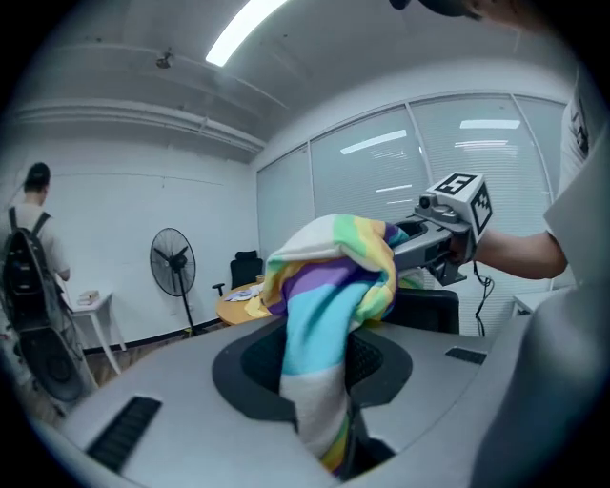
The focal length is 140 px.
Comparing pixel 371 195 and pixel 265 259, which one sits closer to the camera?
pixel 371 195

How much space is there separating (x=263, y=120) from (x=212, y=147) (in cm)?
104.1

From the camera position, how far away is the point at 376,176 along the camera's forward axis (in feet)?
3.68

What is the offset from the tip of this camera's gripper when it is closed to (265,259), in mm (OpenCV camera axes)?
(-640, 218, 2051)

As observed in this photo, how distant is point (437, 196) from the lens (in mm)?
153

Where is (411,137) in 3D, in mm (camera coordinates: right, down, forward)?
(878, -877, 887)

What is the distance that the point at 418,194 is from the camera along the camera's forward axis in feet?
3.02

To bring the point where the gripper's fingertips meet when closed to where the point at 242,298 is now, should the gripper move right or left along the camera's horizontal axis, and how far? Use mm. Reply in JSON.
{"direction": "left", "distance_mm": 525}

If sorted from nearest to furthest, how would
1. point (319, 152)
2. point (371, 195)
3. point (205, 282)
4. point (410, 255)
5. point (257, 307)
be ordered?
point (410, 255), point (257, 307), point (371, 195), point (319, 152), point (205, 282)

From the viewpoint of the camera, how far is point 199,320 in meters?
1.65

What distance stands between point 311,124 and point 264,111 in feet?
3.90

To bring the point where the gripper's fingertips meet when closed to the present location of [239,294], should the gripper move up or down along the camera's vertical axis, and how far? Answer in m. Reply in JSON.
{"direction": "down", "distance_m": 0.388}

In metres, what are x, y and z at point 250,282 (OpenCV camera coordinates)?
(-0.833, 0.601, 2.010)

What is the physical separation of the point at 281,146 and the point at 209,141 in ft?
4.00

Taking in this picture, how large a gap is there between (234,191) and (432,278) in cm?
273.3

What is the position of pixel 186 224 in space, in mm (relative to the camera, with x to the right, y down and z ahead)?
(-1629, -240, 1615)

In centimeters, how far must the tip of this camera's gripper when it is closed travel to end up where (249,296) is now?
116.3

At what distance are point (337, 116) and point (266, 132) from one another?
53.99 inches

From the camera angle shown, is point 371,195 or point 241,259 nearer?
point 371,195

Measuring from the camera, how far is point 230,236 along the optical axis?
2.10 metres

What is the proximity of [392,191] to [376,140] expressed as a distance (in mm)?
514

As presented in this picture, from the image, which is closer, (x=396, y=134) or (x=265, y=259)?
(x=396, y=134)

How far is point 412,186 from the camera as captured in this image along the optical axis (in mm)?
946

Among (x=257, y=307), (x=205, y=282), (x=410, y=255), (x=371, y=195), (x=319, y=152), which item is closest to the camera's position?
(x=410, y=255)

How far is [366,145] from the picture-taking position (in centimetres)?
114.0

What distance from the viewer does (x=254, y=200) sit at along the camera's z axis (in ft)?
7.64

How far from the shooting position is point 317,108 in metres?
1.43
